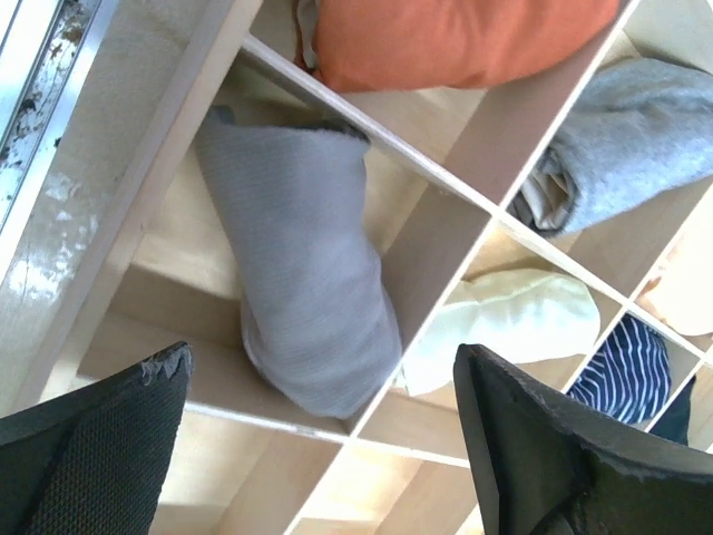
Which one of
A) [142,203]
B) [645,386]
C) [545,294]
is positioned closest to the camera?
[142,203]

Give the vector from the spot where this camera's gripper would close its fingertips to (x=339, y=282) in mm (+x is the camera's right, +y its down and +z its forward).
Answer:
(1, -21, 15)

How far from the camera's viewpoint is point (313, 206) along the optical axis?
150 mm

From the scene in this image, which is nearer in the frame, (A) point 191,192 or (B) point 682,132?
(A) point 191,192

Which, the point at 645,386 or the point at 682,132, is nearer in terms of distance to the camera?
the point at 682,132

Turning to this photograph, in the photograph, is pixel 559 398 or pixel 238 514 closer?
pixel 559 398

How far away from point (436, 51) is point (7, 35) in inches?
5.47

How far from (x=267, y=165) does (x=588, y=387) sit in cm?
22.4

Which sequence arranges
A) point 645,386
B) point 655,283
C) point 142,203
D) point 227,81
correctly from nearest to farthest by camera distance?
point 142,203 < point 227,81 < point 655,283 < point 645,386

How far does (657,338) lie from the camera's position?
0.295 meters

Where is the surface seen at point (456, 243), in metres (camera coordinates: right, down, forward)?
(0.039, -0.009, 0.187)

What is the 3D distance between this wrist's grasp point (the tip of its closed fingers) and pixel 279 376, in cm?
3.4

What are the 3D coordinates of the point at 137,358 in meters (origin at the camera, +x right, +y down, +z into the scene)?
(-0.080, 0.033, 0.174)

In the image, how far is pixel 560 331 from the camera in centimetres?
22.7

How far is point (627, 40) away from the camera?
0.703 feet

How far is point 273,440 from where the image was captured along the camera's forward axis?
23.5 centimetres

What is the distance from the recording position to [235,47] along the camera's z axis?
120 mm

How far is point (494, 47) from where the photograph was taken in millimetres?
159

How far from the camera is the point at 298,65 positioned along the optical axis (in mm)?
166

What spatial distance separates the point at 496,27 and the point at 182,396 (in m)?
0.150

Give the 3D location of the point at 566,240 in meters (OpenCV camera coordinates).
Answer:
(0.110, -0.014, 0.251)

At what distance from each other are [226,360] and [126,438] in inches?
3.58

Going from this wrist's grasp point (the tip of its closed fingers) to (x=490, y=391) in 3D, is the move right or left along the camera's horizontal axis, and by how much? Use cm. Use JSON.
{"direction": "right", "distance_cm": 4.2}

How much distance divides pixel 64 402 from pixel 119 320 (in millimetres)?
93

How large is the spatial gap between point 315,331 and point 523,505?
85 millimetres

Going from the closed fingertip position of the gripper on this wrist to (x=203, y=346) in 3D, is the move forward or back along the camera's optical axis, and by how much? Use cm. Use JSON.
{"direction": "forward", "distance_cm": 4.8}

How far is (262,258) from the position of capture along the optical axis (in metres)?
0.151
